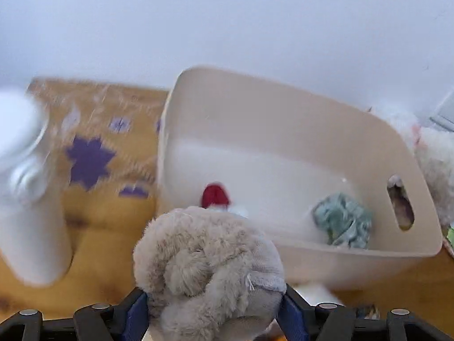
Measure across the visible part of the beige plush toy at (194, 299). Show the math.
Physical size ≈ 5.5 cm
Endpoints: (148, 296), (279, 306)
Size in pixels = sqrt((279 - 148)^2 + (306 - 296)^2) = 131 px
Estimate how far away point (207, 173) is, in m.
0.37
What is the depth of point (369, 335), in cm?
8.2
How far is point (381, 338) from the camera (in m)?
0.08
